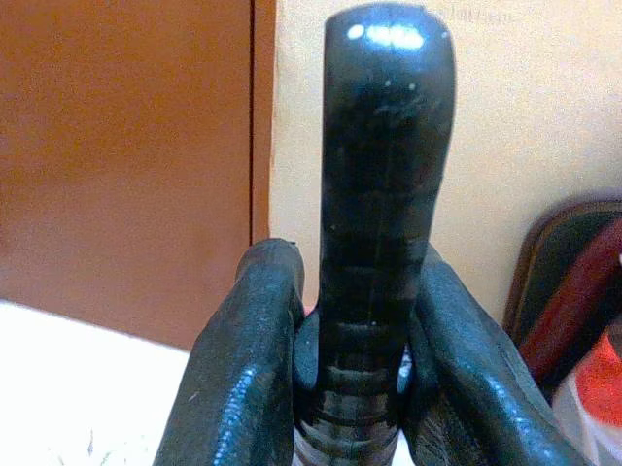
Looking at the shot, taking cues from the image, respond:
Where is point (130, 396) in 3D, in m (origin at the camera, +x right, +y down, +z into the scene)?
(-0.396, 0.373, 0.842)

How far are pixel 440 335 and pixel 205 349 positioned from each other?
3.8 cm

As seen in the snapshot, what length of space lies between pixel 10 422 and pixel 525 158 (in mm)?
1062

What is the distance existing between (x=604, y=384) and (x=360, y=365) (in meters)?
0.517

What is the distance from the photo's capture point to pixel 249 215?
28.02 inches

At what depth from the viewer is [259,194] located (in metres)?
0.684

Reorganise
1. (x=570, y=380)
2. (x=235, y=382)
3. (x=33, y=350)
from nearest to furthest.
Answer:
(x=235, y=382) < (x=570, y=380) < (x=33, y=350)

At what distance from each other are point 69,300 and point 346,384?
1.087 metres

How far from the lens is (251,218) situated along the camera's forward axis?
0.720 m

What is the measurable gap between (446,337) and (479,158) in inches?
21.66

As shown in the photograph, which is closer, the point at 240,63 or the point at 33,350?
the point at 240,63

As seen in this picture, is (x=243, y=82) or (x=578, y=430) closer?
(x=578, y=430)

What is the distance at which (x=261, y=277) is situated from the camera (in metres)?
0.072

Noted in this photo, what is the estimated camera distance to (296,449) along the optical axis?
7.5 cm

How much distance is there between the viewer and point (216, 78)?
58.3cm

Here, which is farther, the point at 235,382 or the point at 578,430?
the point at 578,430

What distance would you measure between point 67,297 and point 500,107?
3.323 feet

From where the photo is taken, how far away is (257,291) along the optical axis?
0.068 m

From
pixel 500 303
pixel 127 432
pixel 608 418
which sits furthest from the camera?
pixel 127 432

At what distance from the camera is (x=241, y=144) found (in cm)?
63.7

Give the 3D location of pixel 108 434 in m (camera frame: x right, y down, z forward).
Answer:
(-0.408, 0.419, 0.771)

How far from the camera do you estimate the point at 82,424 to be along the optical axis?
0.783 metres

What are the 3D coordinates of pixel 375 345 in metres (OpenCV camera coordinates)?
(0.010, 0.019, 0.061)
